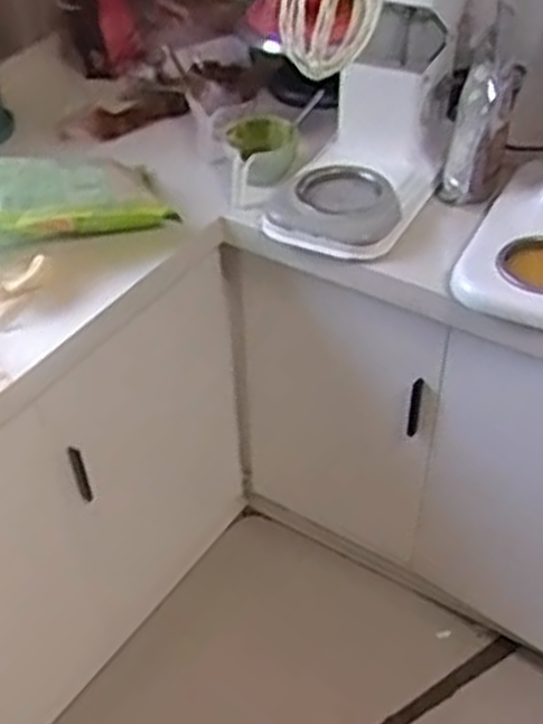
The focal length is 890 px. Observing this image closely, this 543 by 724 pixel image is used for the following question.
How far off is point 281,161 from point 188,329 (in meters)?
0.34

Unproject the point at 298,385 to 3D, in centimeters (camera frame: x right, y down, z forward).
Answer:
(5.0, 4.8, 167.8)

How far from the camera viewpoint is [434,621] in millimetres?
1811

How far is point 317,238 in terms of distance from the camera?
54.76 inches

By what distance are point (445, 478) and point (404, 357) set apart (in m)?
0.24

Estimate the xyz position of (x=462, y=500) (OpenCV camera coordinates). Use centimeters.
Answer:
(33.4, 24.5, 154.5)

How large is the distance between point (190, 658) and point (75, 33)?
1273 millimetres

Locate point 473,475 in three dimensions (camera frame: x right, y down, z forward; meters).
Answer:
(0.339, 0.193, 1.496)

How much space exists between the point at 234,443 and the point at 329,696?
55.2 centimetres

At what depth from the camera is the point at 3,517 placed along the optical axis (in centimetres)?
166.2

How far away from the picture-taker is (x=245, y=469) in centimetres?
190.9

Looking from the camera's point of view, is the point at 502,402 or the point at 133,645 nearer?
the point at 502,402

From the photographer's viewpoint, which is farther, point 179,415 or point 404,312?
point 179,415

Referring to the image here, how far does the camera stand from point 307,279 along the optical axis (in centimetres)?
146.6

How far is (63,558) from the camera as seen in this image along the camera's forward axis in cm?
169.1

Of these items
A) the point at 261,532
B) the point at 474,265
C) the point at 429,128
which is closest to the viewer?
the point at 474,265

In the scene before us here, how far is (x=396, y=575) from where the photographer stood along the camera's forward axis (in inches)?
73.39

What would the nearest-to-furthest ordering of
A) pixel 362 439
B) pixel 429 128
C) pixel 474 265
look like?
pixel 474 265
pixel 429 128
pixel 362 439

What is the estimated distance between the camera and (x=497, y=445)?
1423 millimetres

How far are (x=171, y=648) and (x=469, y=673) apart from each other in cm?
60.2

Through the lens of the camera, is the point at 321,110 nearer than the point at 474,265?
No

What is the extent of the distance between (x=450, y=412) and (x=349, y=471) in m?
0.36

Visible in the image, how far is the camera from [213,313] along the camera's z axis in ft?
5.30
